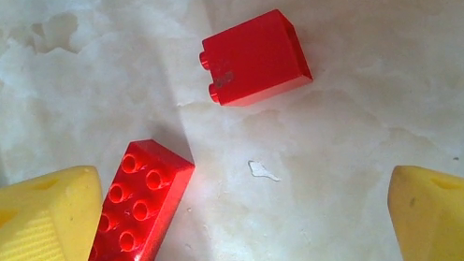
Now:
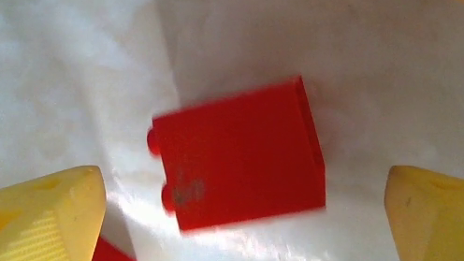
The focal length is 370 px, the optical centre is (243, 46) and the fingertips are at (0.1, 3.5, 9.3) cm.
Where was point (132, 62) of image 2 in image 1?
[188, 33]
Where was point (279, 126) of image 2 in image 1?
[273, 33]
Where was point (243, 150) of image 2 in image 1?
[253, 49]
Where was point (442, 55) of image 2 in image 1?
[378, 1]
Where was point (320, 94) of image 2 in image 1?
[306, 35]
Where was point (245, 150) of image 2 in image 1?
[254, 49]
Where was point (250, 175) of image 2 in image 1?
[258, 63]
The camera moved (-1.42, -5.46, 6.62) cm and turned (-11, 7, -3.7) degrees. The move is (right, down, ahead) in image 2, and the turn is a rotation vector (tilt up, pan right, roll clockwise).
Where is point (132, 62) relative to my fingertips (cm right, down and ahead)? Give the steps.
Same point in image 1: (188, 33)
Lens distortion: small
Corrected for the turn = (188, 33) rotated by (11, -7, 3.7) degrees = (142, -46)
Disparity in y = -46 − 62 = -108 px
Pixels from centre = -46 − 46 = -92 px
Depth = (focal length × move down − pixels from centre × move ahead) / disparity = (370 × (-5.46) − (-92) × 6.62) / (-108) = (-2020.2 − (-609.04)) / (-108) = -1411.16 / (-108) = 13.1 cm
Right of the camera = (x − centre x) × depth / focal length = (132 − 243) × 13.1 / 370 = -3.9 cm
Down from the camera = (y − centre y) × depth / focal length = (62 − 46) × 13.1 / 370 = 0.6 cm
Offset = (right, down, depth) − fingertips = (-3.9, 0.6, 13.1) − (0.1, 3.5, 9.3) = (-4.0, -2.9, 3.8) cm
Would closing now pinch that exact spot? no
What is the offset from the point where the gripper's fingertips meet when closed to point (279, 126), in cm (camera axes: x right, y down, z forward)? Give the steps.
Same point in image 1: (273, 33)
Lens distortion: small
Corrected for the turn = (273, 33) rotated by (11, -7, 3.7) degrees = (231, -39)
Disparity in y = -39 − 126 = -165 px
Pixels from centre = -39 − 46 = -85 px
Depth = (focal length × move down − pixels from centre × move ahead) / disparity = (370 × (-5.46) − (-85) × 6.62) / (-165) = (-2020.2 − (-562.7)) / (-165) = -1457.5 / (-165) = 8.8 cm
Right of the camera = (x − centre x) × depth / focal length = (279 − 243) × 8.8 / 370 = 0.9 cm
Down from the camera = (y − centre y) × depth / focal length = (126 − 46) × 8.8 / 370 = 1.9 cm
Offset = (right, down, depth) − fingertips = (0.9, 1.9, 8.8) − (0.1, 3.5, 9.3) = (0.8, -1.6, -0.5) cm
Would closing now pinch that exact spot? maybe
